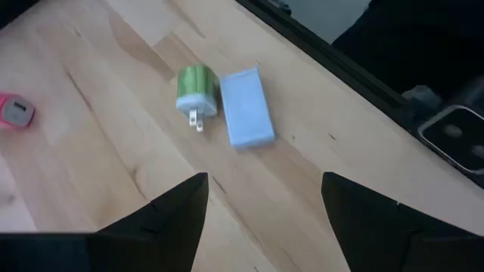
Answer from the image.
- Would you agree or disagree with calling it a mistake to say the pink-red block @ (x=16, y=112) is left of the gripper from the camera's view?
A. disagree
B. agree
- A.
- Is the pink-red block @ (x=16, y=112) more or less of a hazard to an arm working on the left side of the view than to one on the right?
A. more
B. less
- A.
